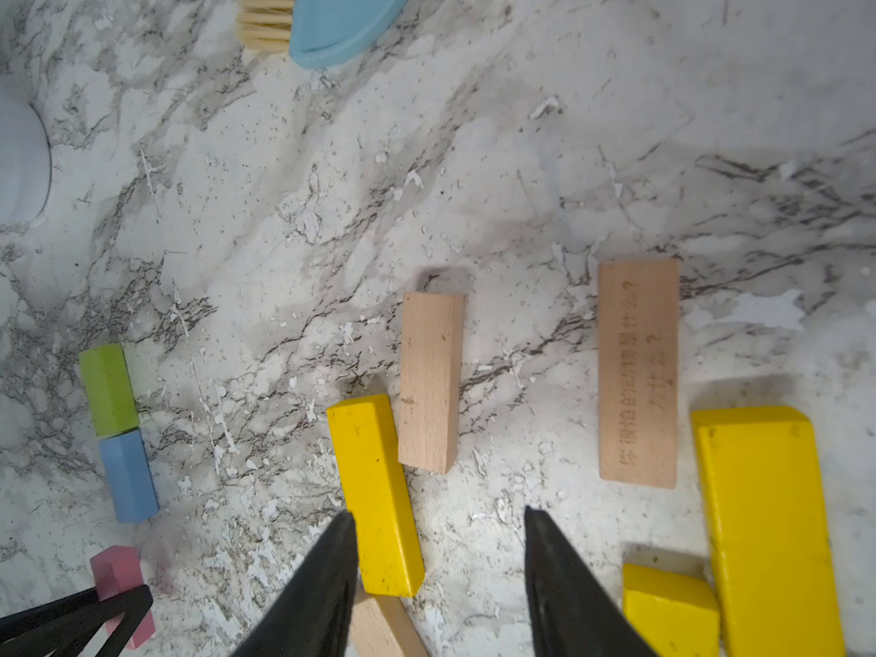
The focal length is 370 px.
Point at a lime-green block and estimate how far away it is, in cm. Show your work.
Position in the image: (105, 373)
Opposite edges: (98, 347), (118, 433)
Size in pixels = √((118 - 98)² + (433 - 347)²) = 88 px
True size ≈ 5.9 cm
Distance = focal length × true size / size in pixels = 370 × 5.9 / 88 = 24.8 cm
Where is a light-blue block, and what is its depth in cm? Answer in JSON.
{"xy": [123, 455], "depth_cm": 26.4}
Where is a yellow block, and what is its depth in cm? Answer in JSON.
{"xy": [758, 457], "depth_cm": 11.8}
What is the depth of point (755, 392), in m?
0.129
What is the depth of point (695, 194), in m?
0.130
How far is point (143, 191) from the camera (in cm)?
24.8
